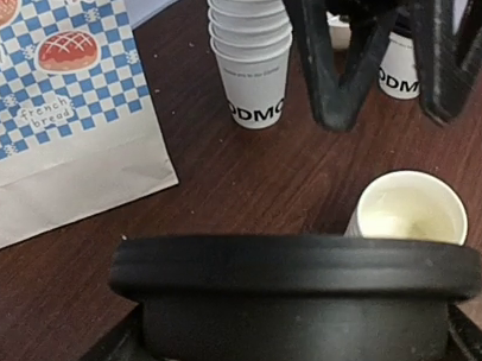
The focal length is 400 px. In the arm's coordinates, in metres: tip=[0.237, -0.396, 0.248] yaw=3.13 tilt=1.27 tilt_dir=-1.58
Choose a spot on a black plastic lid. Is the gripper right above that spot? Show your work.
Black plastic lid: at (297, 284)
Spot straight below the gripper: (296, 330)
Offset right in the picture ≈ 0.000 m
Offset up in the picture ≈ -0.007 m, ignoring height (the point only appears above the landing spot because of the viewpoint)
Picture right, in the arm's axes = (cos(yaw), sin(yaw)) = (cos(3.13), sin(3.13)) = (-1.000, 0.012)
Picture up, in the arm's axes = (-sin(yaw), cos(yaw)) = (-0.012, -1.000)
Move = offset right · picture right + offset up · picture up = 0.000 · (-1.000, 0.012) + (-0.007) · (-0.012, -1.000) = (0.000, 0.007) m
Target = tip + move = (0.237, -0.396) + (0.000, 0.007) = (0.237, -0.389) m
Length of the move = √(0.000² + 0.007²) = 0.007 m
Lined up (within 0.02 m)? 0.007 < 0.02, so yes
